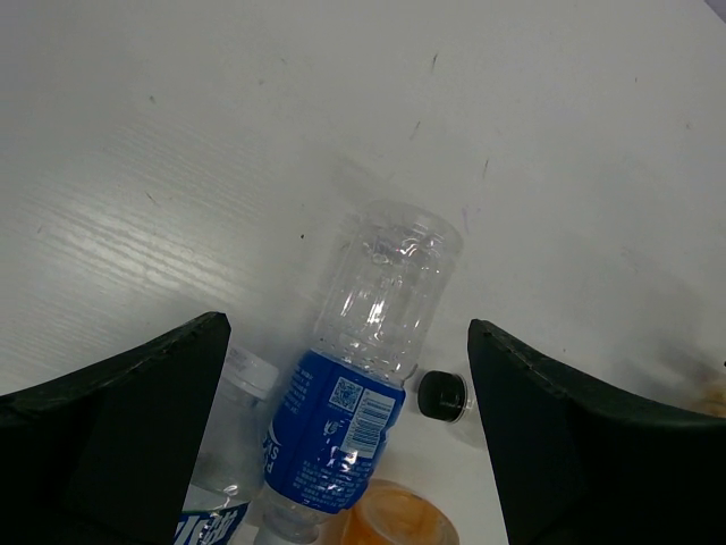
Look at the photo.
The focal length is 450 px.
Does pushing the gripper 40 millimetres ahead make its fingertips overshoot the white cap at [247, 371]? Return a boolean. true
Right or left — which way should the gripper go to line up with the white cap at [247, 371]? left
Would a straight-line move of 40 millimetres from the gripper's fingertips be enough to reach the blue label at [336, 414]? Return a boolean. false
